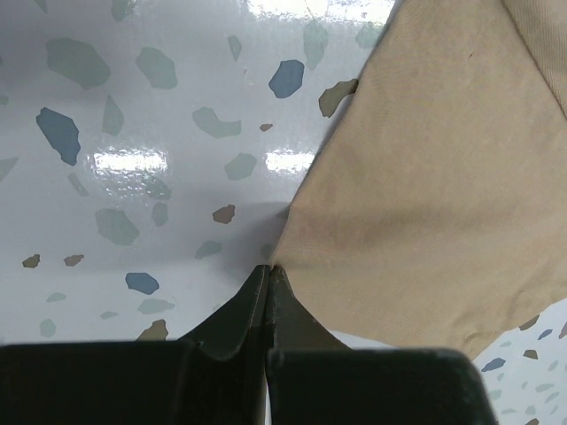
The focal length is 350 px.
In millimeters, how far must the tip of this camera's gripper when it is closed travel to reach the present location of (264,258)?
24

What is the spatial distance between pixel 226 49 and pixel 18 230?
0.114 meters

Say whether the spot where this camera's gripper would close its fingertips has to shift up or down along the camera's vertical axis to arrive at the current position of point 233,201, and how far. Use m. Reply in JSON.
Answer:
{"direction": "up", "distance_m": 0.031}

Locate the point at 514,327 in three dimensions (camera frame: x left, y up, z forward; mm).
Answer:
(-153, -76, 232)

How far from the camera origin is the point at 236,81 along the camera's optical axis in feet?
0.435

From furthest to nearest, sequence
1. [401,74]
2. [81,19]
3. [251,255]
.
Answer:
[251,255] > [401,74] > [81,19]

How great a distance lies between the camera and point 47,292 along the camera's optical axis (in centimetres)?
15.7

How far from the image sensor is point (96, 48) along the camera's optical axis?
119 millimetres

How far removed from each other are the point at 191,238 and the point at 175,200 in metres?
0.020

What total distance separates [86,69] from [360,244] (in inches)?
5.43

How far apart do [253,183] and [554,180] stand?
0.161m

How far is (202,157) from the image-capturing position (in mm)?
143

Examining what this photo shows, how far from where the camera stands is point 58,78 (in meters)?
0.121

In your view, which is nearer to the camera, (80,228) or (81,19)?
(81,19)

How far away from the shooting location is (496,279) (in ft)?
0.682

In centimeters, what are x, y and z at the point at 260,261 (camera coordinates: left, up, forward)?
(1.5, -2.3, 17.2)

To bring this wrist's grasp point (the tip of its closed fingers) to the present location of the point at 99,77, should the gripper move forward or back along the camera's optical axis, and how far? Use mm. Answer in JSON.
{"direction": "back", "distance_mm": 25}

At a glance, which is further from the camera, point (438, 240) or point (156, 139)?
point (438, 240)

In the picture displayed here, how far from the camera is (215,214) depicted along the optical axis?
0.512 feet

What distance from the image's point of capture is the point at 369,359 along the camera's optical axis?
0.033 meters

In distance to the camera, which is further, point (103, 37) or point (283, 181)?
point (283, 181)

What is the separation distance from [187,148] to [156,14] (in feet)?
0.157

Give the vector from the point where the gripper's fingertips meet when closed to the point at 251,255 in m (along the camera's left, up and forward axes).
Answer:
(0.010, 0.005, 0.021)

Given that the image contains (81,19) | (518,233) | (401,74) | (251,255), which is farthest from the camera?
(518,233)

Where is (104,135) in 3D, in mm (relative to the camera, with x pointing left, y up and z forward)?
(71, 31, 132)

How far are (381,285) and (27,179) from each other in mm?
172

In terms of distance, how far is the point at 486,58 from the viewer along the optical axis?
14.7cm
